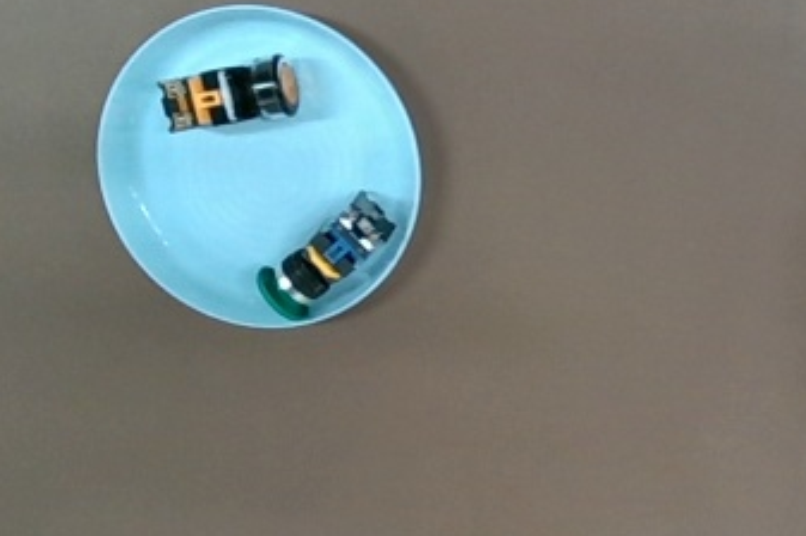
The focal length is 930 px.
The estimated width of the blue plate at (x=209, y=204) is 18.4 centimetres.
